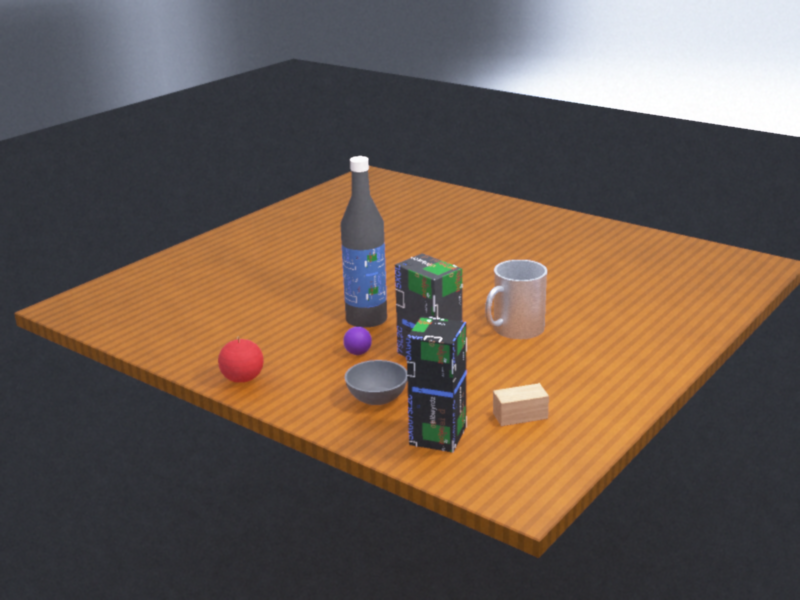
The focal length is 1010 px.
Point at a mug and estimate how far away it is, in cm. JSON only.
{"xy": [518, 299], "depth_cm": 172.7}
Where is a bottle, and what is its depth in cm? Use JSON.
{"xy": [363, 253], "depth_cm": 175.2}
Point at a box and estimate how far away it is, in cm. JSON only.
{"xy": [436, 383], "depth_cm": 141.3}
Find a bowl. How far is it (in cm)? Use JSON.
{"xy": [376, 381], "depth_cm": 162.3}
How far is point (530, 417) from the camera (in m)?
1.519
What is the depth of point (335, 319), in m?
1.848
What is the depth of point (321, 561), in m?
2.507
